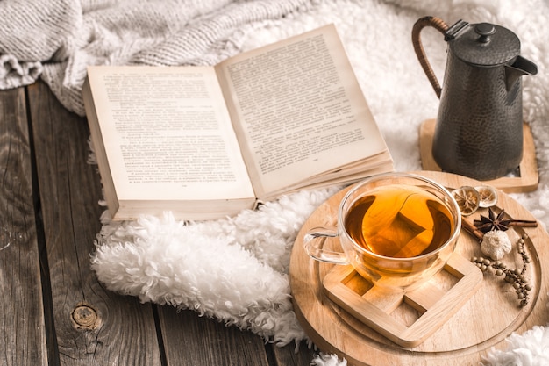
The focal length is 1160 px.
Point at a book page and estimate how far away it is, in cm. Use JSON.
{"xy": [298, 109], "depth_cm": 111.6}
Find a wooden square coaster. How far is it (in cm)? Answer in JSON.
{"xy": [417, 299], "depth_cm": 94.6}
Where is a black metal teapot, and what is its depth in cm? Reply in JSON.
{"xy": [477, 97], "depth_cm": 101.1}
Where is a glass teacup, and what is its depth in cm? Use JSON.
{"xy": [393, 231], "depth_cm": 96.4}
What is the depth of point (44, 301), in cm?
102.6
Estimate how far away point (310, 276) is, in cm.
98.5
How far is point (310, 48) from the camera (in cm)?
115.7
